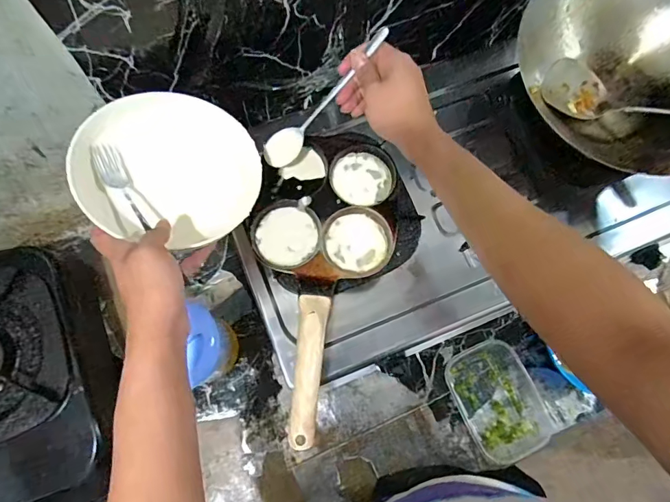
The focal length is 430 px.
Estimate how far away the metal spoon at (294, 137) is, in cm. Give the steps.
Edges: (388, 34), (265, 158)
Actual size across the view ≈ 20.4 cm
Size in pixels = √((388 - 265)² + (158 - 34)²) = 175 px
Depth = focal length · actual size / size in pixels = 430 · 20.4 / 175 = 50.1 cm
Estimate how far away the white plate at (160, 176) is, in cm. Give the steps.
Edges: (65, 170), (263, 170)
Actual size across the view ≈ 21.3 cm
Size in pixels = 263 - 65 = 198 px
Depth = focal length · actual size / size in pixels = 430 · 21.3 / 198 = 46.3 cm
